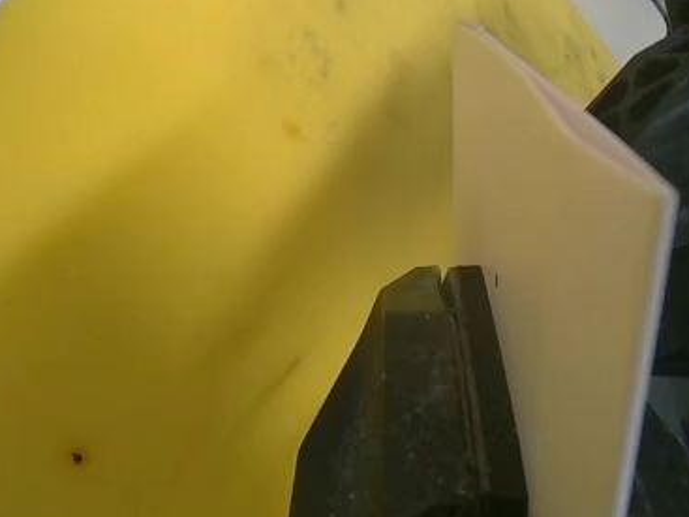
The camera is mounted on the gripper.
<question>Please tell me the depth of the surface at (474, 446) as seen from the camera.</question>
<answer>0.06 meters.</answer>
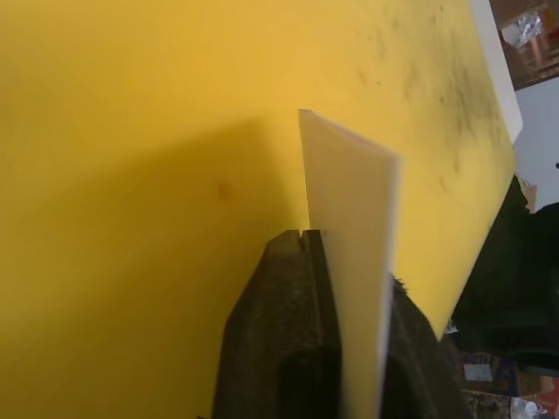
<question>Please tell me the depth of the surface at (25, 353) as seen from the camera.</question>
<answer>0.06 meters.</answer>
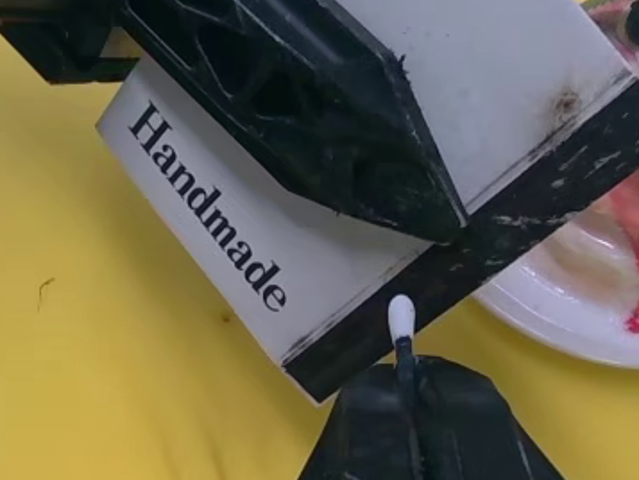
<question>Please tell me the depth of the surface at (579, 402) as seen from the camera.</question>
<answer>0.20 meters.</answer>
